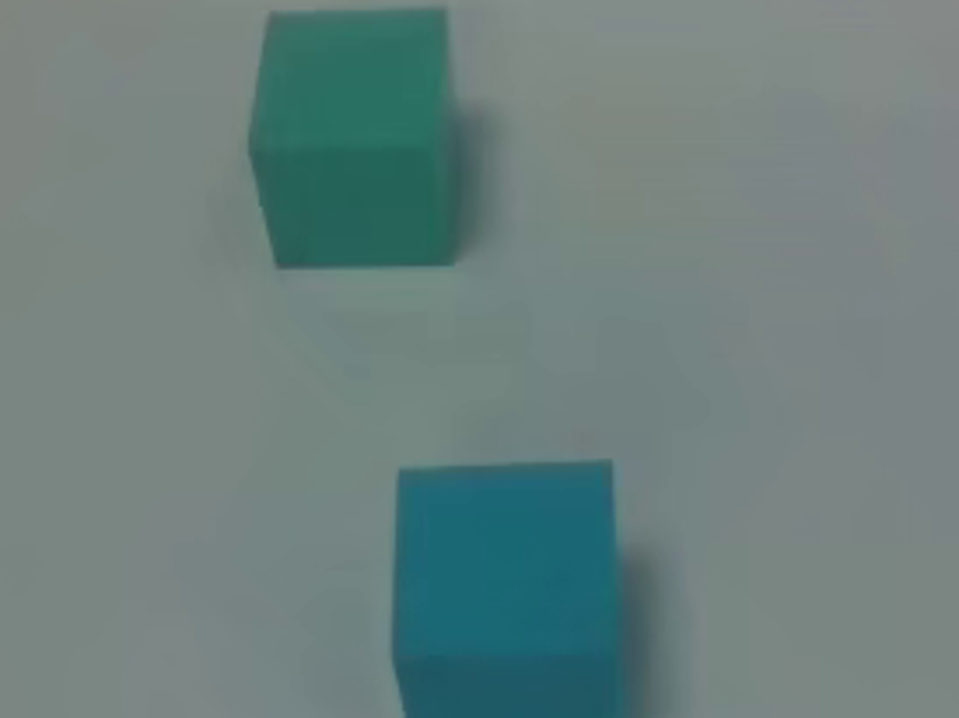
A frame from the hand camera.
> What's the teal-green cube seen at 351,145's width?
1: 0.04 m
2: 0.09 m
1
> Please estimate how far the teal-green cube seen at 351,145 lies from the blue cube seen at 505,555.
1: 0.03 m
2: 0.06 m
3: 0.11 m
3
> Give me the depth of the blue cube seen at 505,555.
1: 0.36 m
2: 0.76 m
1
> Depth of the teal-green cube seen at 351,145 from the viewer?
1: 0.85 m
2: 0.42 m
2
